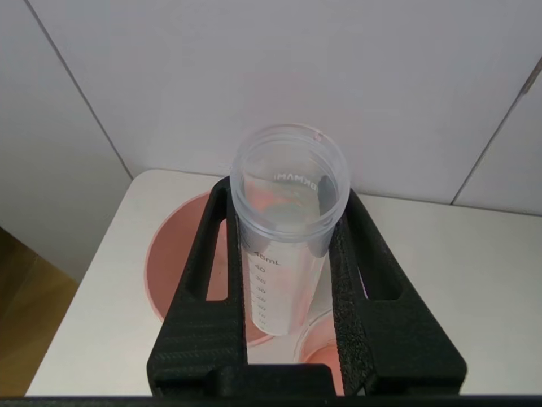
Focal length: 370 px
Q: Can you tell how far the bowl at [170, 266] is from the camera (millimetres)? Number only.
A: 341
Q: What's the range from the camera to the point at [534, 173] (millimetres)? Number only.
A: 359
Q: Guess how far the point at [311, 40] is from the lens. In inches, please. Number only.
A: 10.9
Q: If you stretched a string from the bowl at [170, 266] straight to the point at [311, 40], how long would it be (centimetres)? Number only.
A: 23.1
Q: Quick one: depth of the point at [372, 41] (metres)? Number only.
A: 0.272
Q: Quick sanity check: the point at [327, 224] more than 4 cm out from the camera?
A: Yes
